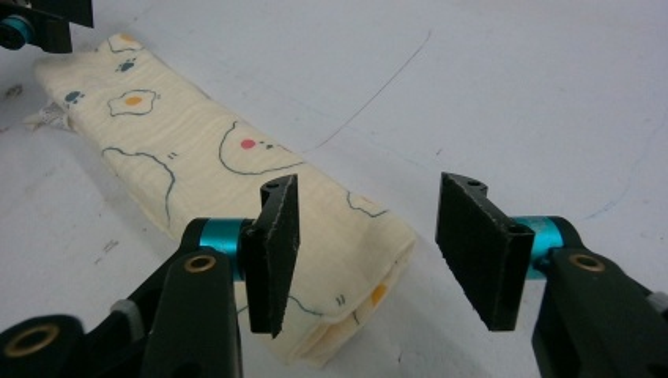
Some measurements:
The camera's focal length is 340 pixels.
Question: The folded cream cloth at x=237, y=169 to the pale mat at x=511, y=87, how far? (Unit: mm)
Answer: 154 mm

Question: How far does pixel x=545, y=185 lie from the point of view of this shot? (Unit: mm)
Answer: 154 mm

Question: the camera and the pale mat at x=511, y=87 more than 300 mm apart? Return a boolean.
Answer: false

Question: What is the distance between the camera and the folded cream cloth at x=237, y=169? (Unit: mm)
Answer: 169 mm

